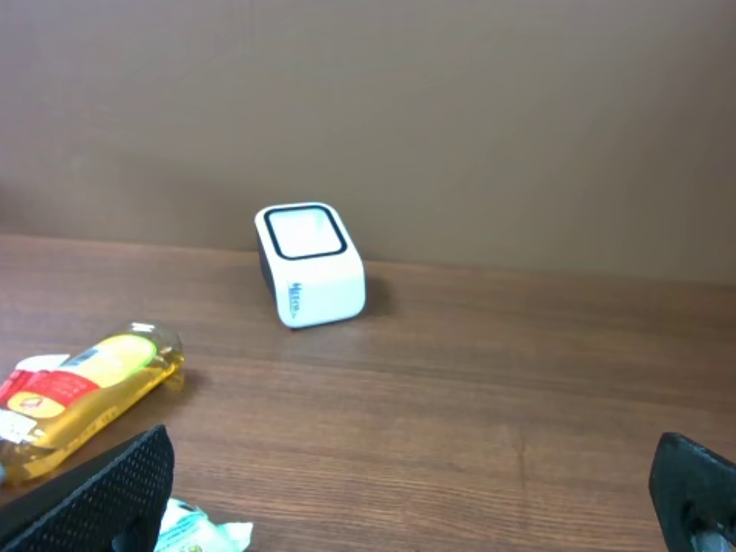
### In this wrist-cam shot, is the bottle right of the fingers?
No.

### tool tip to the white barcode label, distance please
In centimetres, please. No need to be exact.
Roughly 32 cm.

### In the direction the gripper is pointing, how far off is the bottle, in centimetres? No need to be exact.
Roughly 17 cm.

